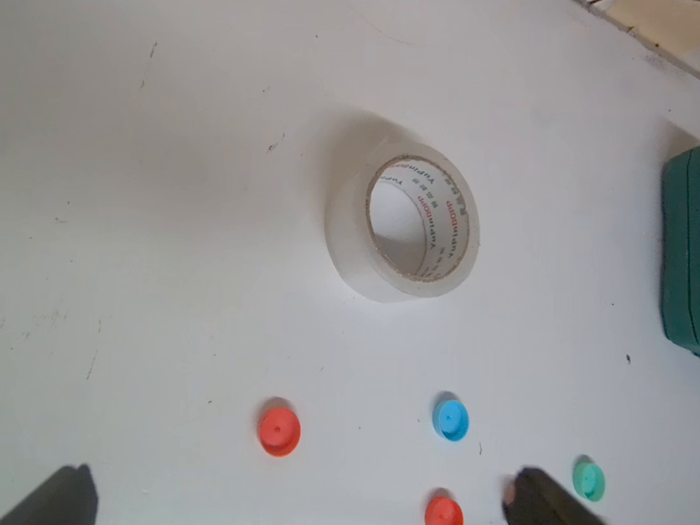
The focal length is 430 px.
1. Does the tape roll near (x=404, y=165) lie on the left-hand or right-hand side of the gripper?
right
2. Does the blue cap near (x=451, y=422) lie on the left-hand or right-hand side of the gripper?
right
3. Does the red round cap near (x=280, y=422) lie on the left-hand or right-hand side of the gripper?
left
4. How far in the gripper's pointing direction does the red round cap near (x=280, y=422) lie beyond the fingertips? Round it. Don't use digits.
thirteen centimetres
